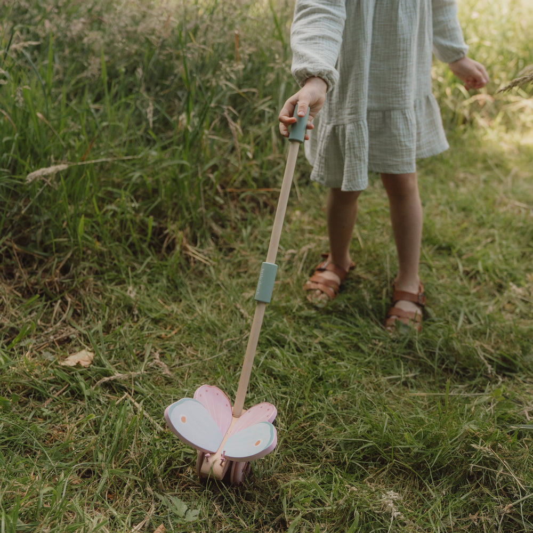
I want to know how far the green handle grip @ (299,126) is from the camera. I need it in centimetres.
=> Approx. 113.7 cm.
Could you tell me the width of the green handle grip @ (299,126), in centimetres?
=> Approx. 2.2 cm.
